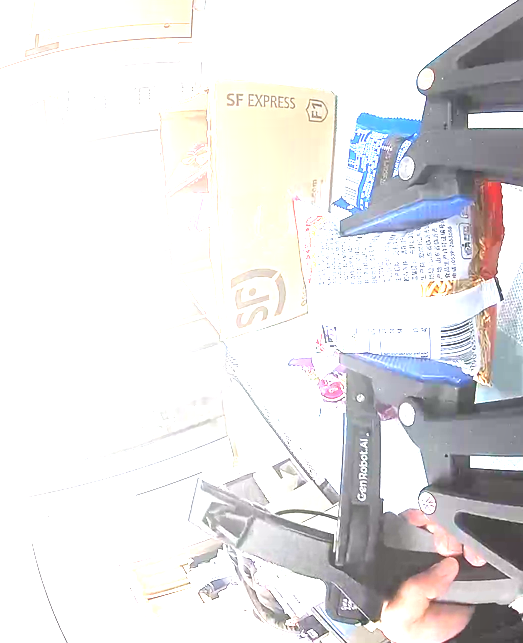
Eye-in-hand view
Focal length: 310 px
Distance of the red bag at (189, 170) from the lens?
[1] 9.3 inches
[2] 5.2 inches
[1]
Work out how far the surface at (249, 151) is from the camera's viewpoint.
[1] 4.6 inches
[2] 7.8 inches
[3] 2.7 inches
[2]
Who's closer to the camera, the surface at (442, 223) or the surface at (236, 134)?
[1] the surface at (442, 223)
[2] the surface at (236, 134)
[1]
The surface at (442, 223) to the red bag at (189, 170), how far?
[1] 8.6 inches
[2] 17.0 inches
[1]
